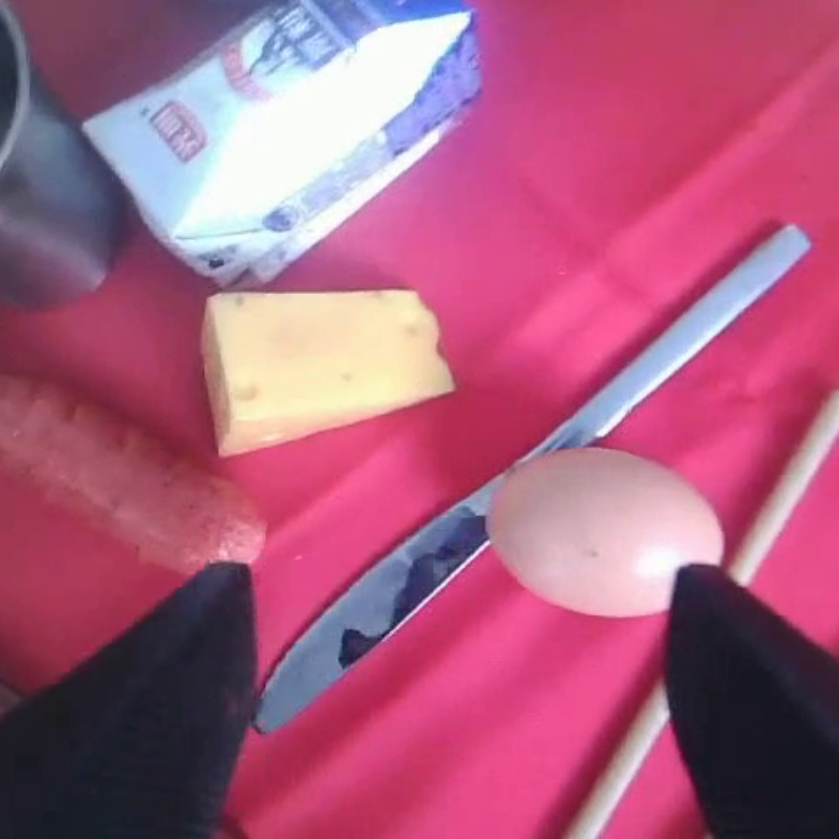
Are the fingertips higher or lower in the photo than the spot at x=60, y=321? Lower.
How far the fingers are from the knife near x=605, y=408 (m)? About 0.136 m.
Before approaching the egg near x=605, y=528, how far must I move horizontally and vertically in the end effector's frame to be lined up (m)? 0.035 m right; 0.031 m down.
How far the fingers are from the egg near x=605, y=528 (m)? About 0.093 m.
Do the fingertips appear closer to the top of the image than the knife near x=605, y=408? No.
